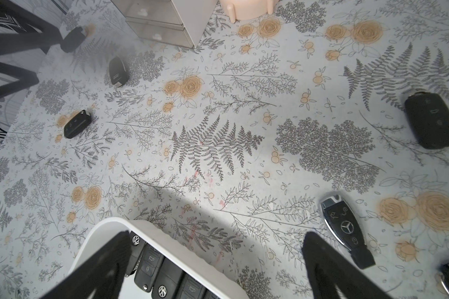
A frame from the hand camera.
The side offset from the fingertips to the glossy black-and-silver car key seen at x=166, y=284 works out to 6.8cm left.
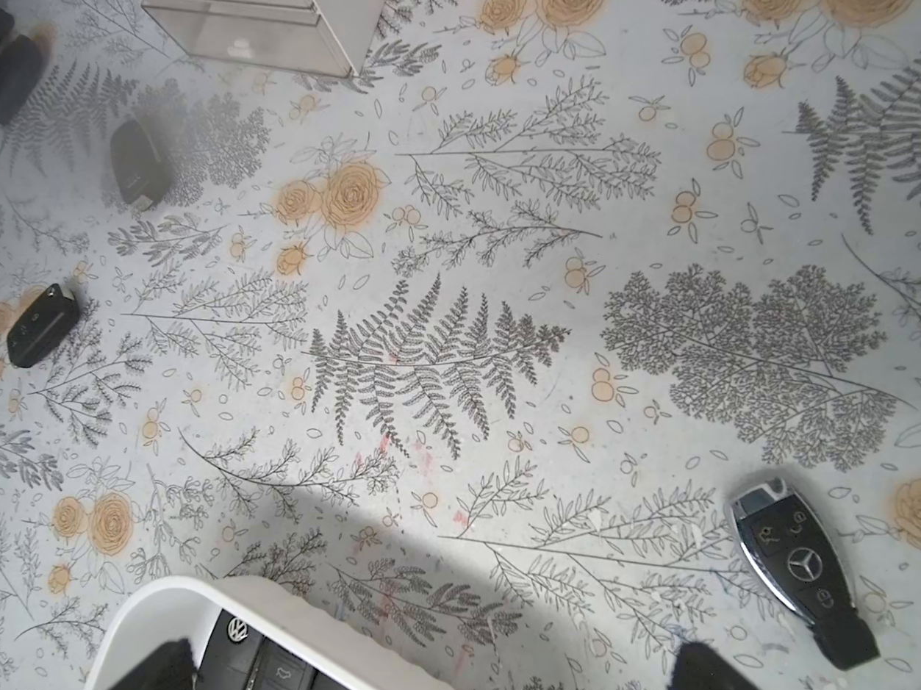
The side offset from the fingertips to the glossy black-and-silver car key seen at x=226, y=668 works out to 11.7cm left.
